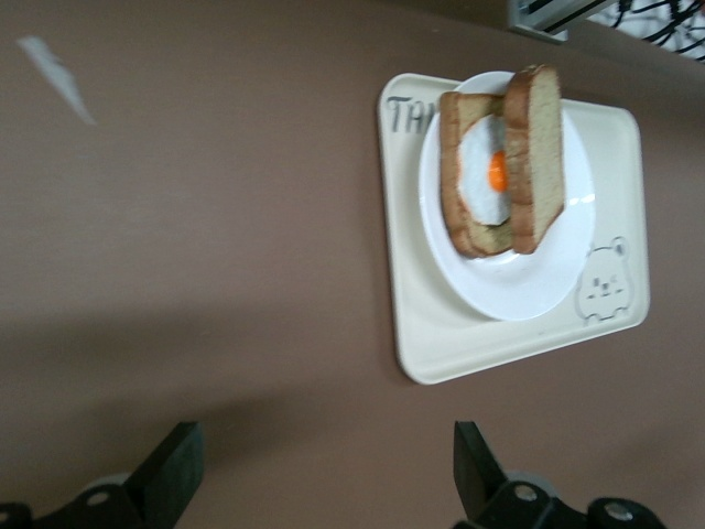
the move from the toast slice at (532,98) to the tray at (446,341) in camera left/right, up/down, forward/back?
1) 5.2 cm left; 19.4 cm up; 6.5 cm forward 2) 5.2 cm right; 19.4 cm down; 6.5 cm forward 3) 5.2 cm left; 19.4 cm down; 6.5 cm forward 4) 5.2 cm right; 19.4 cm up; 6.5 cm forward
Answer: 3) 5.2 cm left; 19.4 cm down; 6.5 cm forward
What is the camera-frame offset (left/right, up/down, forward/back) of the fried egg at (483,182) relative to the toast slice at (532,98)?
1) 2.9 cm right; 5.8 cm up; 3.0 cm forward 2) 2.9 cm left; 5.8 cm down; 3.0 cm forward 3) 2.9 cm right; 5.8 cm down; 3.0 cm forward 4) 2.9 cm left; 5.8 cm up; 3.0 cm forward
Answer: 2) 2.9 cm left; 5.8 cm down; 3.0 cm forward
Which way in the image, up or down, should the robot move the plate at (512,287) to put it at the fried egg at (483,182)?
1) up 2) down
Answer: 1) up
